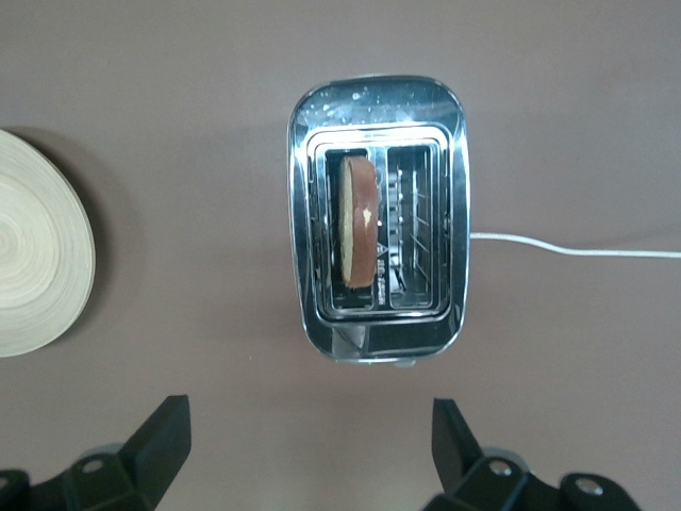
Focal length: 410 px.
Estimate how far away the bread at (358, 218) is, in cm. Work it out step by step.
Actual span ≈ 10.0 cm
Endpoints: (357, 287), (359, 157)
Span in the image = √((359 − 357)² + (287 − 157)²) = 130 px
Distance = focal length × actual span ÷ span in the image = 410 × 10.0 ÷ 130 = 31.5 cm
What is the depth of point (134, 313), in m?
0.567
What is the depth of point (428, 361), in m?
0.570
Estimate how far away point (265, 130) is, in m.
0.516
